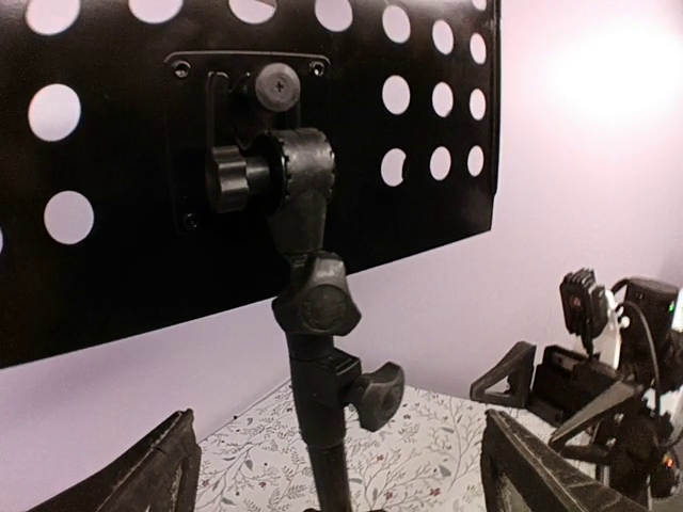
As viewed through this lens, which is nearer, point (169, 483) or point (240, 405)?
point (169, 483)

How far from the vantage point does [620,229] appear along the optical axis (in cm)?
51.1

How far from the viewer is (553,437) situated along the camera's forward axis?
0.189 m

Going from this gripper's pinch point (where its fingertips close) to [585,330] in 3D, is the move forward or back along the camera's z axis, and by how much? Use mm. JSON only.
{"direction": "forward", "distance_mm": 143}

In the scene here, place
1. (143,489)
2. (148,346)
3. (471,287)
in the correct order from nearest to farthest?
(143,489)
(148,346)
(471,287)

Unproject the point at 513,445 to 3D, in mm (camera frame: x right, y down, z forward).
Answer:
(43, 47, 73)

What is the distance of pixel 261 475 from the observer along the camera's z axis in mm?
559

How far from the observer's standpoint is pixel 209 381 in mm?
697

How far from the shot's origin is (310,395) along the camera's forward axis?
5.55 inches

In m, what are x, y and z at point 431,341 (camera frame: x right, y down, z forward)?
(0.209, 0.203, 0.780)

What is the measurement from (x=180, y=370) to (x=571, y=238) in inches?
30.62

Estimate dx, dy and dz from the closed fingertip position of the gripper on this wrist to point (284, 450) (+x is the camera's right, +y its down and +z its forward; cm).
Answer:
(-10.4, 33.3, 53.2)

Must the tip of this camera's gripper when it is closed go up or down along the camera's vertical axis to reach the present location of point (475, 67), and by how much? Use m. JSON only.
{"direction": "up", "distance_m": 0.190}

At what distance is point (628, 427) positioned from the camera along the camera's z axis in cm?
18.0

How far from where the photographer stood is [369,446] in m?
0.621

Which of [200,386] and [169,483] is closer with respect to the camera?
[169,483]

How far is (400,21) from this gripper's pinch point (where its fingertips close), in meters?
0.218

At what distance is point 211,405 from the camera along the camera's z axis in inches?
27.53

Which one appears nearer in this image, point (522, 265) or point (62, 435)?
point (62, 435)

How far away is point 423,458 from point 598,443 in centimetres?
44.7

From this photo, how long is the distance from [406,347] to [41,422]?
762 millimetres

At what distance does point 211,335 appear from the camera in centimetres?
70.5

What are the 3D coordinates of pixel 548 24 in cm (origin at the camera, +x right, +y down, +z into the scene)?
(37.8, -40.9, 49.2)

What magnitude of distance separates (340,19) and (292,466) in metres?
0.668

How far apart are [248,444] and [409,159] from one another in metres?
0.653

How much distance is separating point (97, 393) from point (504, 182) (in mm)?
816

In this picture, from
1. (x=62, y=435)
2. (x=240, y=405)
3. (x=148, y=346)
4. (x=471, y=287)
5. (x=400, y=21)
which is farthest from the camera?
(x=240, y=405)
